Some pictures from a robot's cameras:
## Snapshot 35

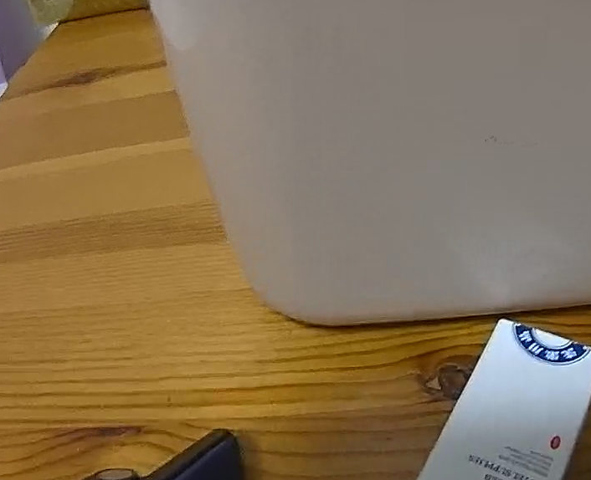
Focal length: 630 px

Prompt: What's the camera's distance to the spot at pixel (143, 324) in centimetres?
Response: around 20.3 cm

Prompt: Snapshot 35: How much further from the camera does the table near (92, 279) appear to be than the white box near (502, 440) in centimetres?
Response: around 8.8 cm

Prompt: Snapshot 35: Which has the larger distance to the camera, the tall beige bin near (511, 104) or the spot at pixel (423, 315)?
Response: the spot at pixel (423, 315)

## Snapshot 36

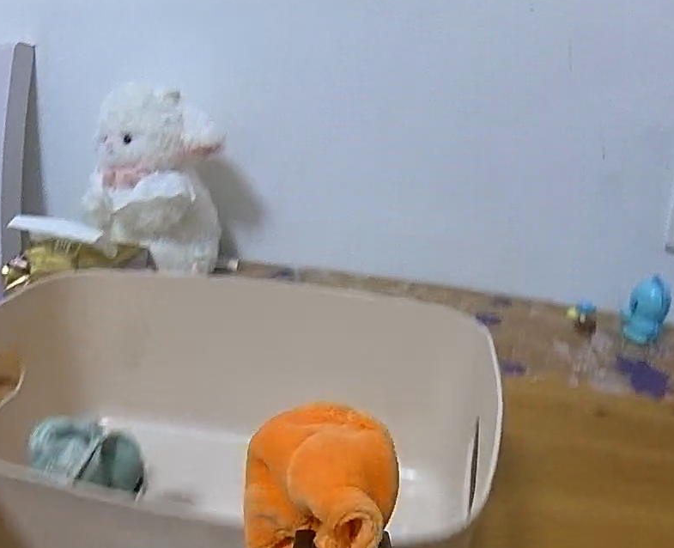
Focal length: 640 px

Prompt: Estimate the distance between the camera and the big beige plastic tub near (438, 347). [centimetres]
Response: around 37.4 cm

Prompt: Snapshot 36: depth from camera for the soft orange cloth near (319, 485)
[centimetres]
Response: around 12.7 cm

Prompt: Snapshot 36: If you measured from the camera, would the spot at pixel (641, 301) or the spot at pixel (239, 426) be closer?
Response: the spot at pixel (239, 426)

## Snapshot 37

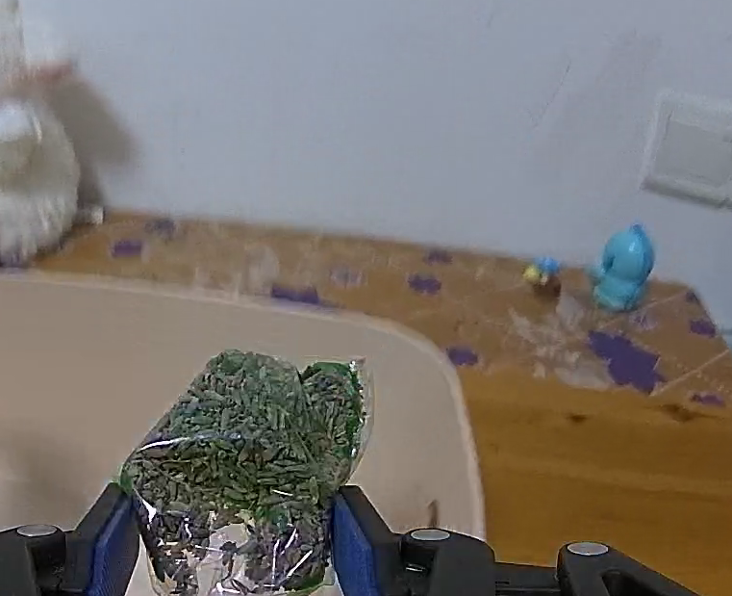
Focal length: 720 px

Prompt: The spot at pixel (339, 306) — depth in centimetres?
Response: around 54.4 cm

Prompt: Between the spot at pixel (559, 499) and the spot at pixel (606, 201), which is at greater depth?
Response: the spot at pixel (606, 201)

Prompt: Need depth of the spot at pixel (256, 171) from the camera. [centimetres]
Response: around 63.9 cm

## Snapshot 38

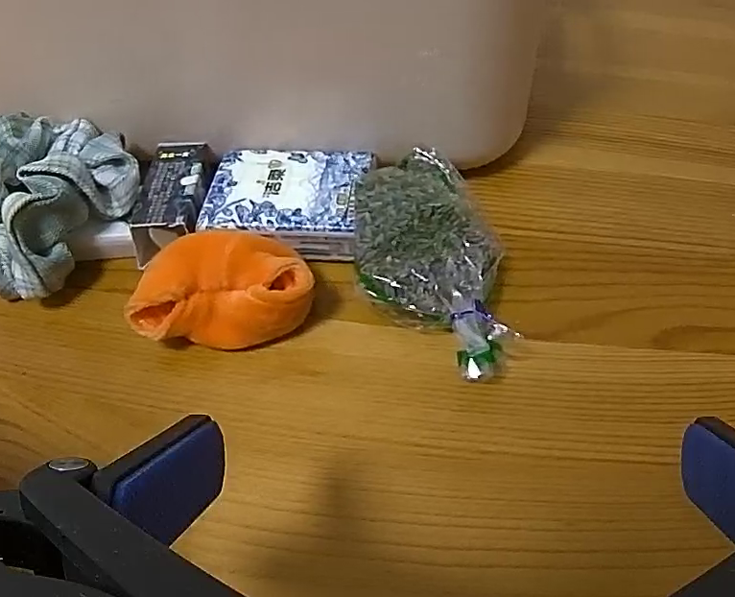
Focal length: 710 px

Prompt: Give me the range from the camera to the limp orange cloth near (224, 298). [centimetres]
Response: around 24.2 cm

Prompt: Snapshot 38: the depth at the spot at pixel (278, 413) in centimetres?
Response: around 23.2 cm

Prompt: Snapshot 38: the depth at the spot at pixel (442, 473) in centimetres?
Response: around 21.2 cm

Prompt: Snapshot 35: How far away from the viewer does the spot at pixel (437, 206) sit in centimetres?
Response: around 14.0 cm

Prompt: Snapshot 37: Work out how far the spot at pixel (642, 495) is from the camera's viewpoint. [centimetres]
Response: around 39.3 cm

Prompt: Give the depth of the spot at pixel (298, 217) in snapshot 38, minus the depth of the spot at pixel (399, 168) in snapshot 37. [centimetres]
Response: -36.7 cm

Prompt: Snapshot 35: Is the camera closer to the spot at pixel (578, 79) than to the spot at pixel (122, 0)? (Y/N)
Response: Y

